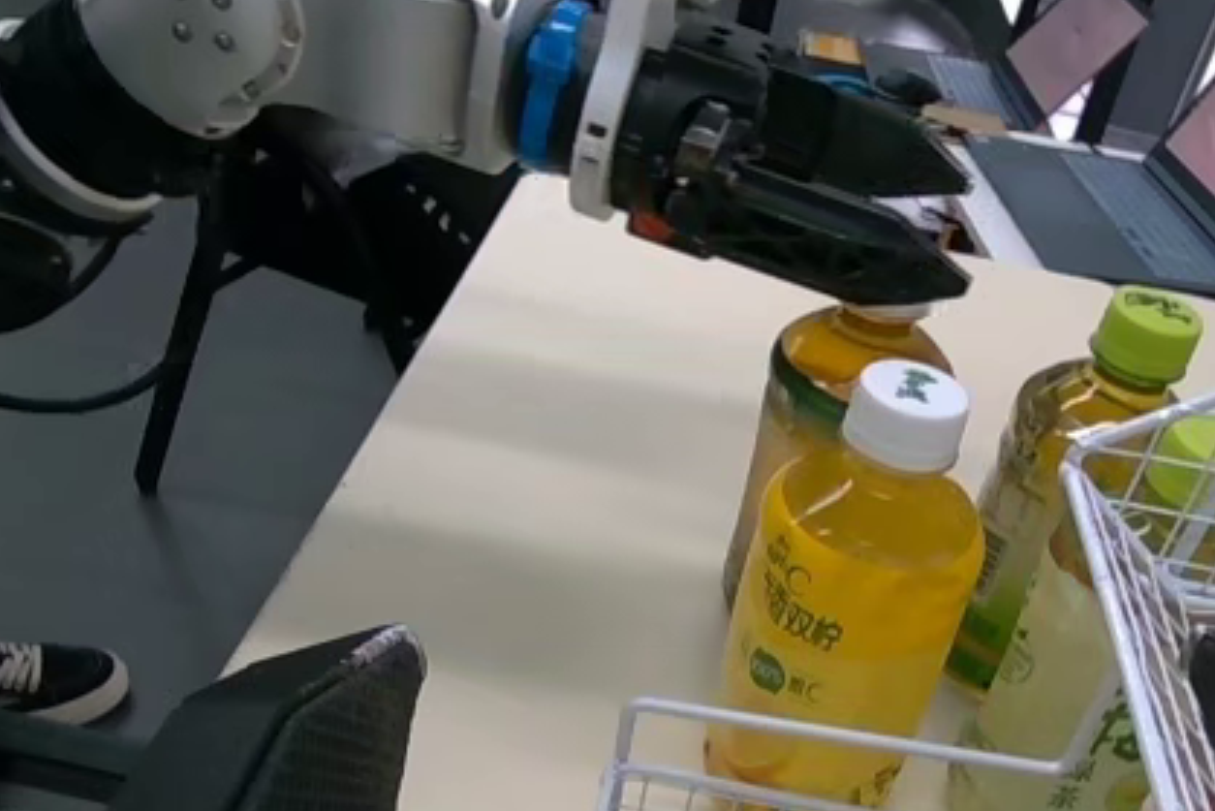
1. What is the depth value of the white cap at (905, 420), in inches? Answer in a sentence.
In camera coordinates, the white cap at (905, 420) has a depth of 11.2 in.
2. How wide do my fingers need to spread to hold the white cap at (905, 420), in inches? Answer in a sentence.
To grasp the white cap at (905, 420), the gripper must open about 1.2 in.
